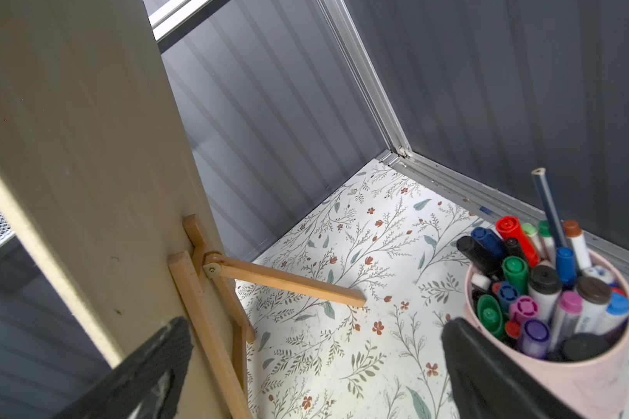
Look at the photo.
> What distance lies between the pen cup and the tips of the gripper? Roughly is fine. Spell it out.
Nineteen centimetres
